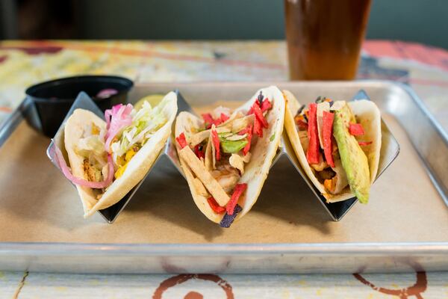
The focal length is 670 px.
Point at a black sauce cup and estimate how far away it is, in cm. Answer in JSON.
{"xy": [66, 94], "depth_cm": 57.0}
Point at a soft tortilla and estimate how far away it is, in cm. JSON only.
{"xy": [257, 152], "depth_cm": 42.4}
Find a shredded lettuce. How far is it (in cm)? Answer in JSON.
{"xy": [140, 128], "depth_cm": 43.3}
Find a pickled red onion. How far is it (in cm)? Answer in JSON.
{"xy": [81, 180], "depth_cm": 40.9}
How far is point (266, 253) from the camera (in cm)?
37.4
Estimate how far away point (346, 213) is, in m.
0.422
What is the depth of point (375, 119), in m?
0.438
